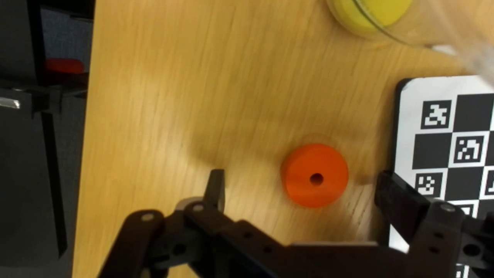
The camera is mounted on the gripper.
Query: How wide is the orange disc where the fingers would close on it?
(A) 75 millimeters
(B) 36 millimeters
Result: (B)
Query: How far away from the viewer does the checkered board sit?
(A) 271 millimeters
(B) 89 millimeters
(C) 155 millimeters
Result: (C)
